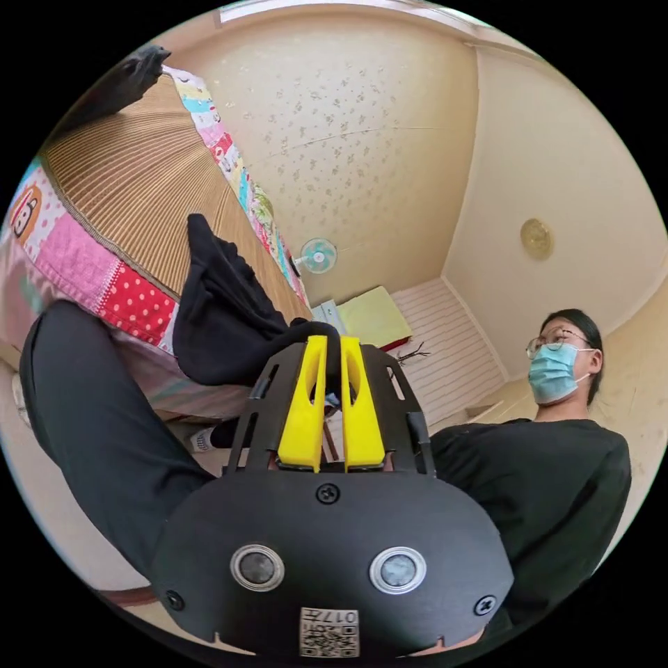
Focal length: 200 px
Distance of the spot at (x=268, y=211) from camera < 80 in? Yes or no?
yes
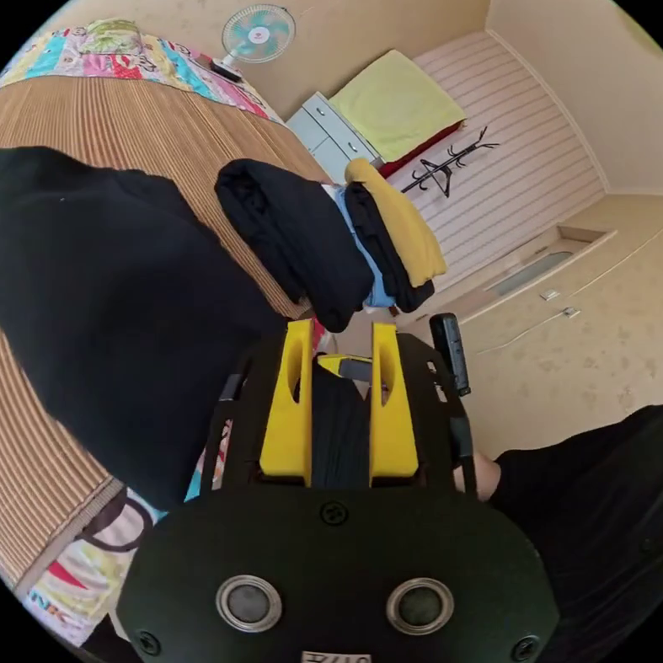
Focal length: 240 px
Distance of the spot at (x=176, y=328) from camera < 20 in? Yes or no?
yes
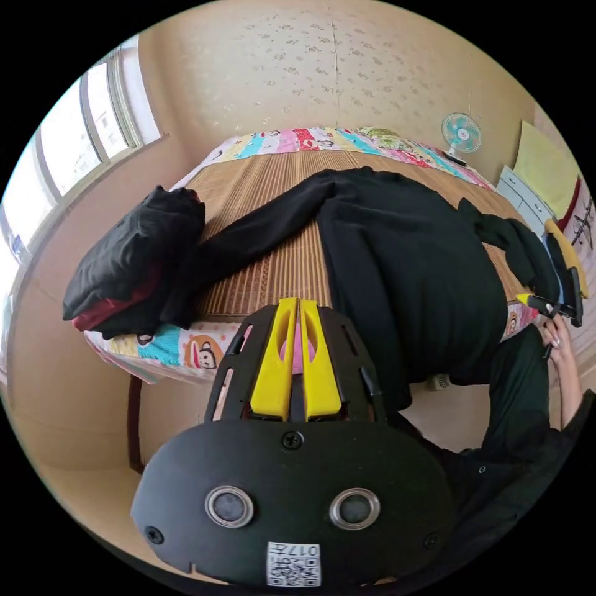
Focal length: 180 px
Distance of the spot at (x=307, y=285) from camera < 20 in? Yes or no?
yes
